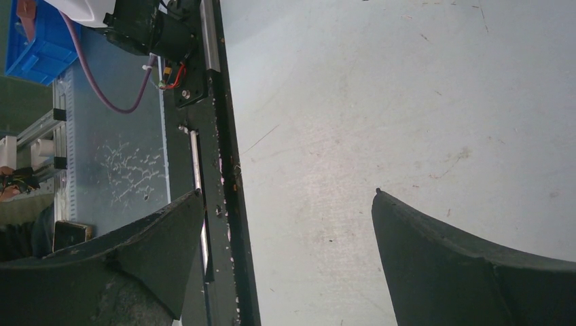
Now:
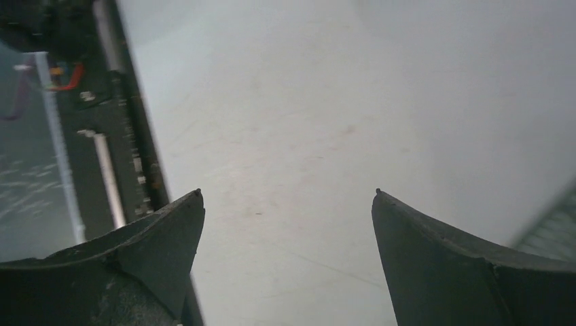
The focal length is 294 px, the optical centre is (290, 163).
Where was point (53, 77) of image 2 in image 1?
[164, 76]
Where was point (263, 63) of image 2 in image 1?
[356, 61]
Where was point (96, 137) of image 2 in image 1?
[192, 134]
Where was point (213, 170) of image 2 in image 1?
[288, 182]
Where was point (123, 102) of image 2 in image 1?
[214, 101]
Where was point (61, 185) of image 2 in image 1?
[163, 175]
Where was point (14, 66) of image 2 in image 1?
[143, 66]
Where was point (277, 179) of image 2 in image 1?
[357, 204]
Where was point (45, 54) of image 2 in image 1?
[162, 55]
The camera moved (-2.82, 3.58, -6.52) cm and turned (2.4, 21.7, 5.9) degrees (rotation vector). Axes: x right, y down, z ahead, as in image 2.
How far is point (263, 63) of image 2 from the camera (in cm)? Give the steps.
Match in image 1: (356, 61)
Lens distortion: small
Without the rotation = (356, 61) rotated by (-2.4, -21.7, -5.9) degrees = (233, 75)
Parallax in x = 233 - 263 = -30 px
Pixels from centre = 233 - 290 = -57 px
Depth = (focal length * move right - pixels from centre * move ahead) / parallax = (294 * (-2.82) - (-57) * (-6.52)) / (-30) = (-829.08 - 371.64) / (-30) = -1200.72 / (-30) = 40.0 cm
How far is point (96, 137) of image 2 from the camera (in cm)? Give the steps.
Match in image 1: (192, 134)
Lens distortion: small
Without the rotation = (192, 134) rotated by (-2.4, -21.7, -5.9) degrees = (40, 160)
Parallax in x = 40 - 96 = -56 px
Pixels from centre = 40 - 290 = -250 px
Depth = (focal length * move right - pixels from centre * move ahead) / parallax = (294 * (-2.82) - (-250) * (-6.52)) / (-56) = (-829.08 - 1630) / (-56) = -2459.08 / (-56) = 43.9 cm
